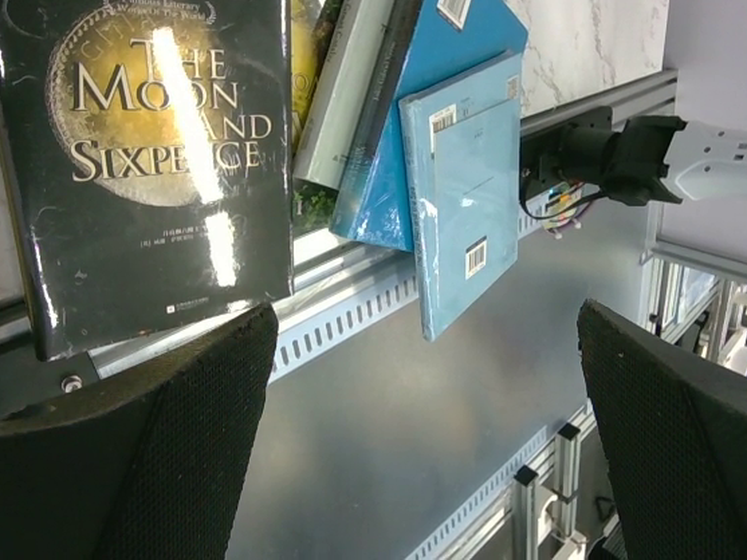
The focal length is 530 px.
Q: Which horizontal direction does the teal book seen at (462, 123) take toward the black book seen at (142, 47) in this image, right or left?
A: Left.
Q: Would a 90 mm advance along the gripper axis leave the fingertips short of the level of the black book seen at (142, 47)?
A: Yep.
Q: The black book seen at (142, 47) doesn't move, so does the teal book seen at (462, 123) have to travel farther from the camera or closer to the camera to get to it?
A: Closer.
